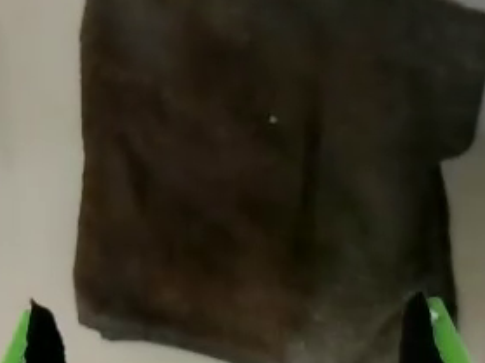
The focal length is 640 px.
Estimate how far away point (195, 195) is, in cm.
26.1
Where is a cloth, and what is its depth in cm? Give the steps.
Position in the image: (277, 190)
Edge pixels: (83, 150), (445, 200)
Span in the image = √((445 − 83)² + (200 − 150)²) = 365 px
Actual span ≈ 15.4 cm
Depth = focal length × actual span / span in the image = 640 × 15.4 / 365 = 27.0 cm
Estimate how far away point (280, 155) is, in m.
0.245
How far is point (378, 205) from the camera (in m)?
0.226
